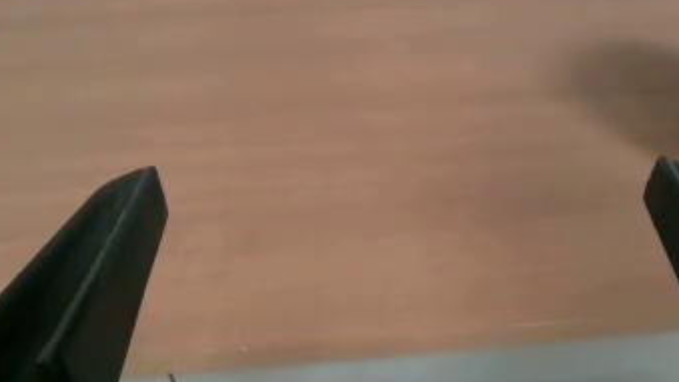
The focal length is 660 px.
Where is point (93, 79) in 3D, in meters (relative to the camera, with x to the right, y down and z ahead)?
(-0.223, -0.101, 0.602)

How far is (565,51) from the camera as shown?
1.999ft

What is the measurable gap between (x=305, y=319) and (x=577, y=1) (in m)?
0.52

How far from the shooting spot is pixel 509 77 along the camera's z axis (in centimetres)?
57.5

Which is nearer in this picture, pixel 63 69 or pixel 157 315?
pixel 157 315

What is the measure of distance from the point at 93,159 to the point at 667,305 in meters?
0.41

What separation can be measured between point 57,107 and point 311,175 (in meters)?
0.25

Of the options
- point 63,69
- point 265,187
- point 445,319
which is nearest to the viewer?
point 445,319

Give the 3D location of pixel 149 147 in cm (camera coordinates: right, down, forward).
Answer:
(-14.7, -3.3, 51.1)

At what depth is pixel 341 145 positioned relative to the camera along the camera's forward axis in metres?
0.50

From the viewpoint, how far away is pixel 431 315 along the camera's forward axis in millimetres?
366

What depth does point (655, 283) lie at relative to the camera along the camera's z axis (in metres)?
0.37

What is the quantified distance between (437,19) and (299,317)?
41.5cm

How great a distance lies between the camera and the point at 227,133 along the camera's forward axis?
0.52 metres

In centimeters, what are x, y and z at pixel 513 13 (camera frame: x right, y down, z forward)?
(18.3, -18.6, 68.4)

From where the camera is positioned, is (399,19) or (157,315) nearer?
(157,315)

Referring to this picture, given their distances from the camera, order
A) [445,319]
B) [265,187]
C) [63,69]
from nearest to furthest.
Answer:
[445,319]
[265,187]
[63,69]

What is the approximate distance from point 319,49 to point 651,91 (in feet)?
0.99

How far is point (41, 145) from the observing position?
0.52m

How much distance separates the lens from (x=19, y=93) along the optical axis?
58.7 centimetres

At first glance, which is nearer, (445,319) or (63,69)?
(445,319)

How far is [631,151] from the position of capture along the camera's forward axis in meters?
0.48

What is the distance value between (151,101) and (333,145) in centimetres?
17.5
